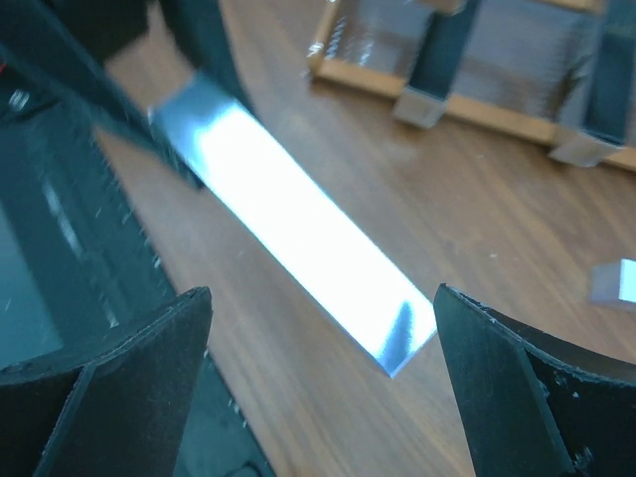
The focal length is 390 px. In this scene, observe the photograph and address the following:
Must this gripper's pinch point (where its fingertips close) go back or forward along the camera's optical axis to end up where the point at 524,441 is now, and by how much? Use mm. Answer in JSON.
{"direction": "back", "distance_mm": 67}

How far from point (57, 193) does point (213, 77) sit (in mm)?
297

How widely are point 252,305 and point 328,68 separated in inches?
9.84

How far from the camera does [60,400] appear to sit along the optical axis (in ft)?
0.213

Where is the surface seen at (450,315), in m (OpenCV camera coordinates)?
(0.041, 0.024, 0.130)

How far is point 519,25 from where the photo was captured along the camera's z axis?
433mm

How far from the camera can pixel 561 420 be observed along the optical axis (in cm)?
6.9

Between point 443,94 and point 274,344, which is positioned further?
point 274,344

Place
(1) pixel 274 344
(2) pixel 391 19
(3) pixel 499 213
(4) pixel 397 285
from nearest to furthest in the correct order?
(4) pixel 397 285, (1) pixel 274 344, (3) pixel 499 213, (2) pixel 391 19

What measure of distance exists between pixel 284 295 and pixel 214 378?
9.9cm

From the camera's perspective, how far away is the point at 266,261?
382 millimetres

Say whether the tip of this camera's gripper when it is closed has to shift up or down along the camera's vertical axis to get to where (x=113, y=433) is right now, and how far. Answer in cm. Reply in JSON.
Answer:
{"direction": "down", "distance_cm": 2.2}

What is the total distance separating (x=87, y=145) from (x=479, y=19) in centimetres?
44.6

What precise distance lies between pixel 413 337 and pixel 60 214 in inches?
14.77

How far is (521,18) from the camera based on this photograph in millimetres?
435

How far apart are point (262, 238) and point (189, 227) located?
235 mm

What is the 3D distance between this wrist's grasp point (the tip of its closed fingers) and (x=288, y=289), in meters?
0.232

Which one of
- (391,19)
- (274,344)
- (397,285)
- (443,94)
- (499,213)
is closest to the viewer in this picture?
(397,285)

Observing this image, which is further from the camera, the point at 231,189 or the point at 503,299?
the point at 503,299

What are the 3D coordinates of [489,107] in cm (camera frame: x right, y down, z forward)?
(16.5, -13.8, 39.1)

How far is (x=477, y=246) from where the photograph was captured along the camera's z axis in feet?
1.272

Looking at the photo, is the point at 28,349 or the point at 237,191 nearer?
the point at 237,191

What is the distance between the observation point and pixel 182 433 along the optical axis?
120 millimetres

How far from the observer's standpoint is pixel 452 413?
356 millimetres

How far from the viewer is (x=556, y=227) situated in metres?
0.393

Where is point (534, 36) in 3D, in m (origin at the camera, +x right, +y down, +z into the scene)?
(0.232, -0.233, 0.431)

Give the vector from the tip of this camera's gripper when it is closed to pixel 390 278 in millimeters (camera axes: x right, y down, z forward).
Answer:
(30, -2, 28)
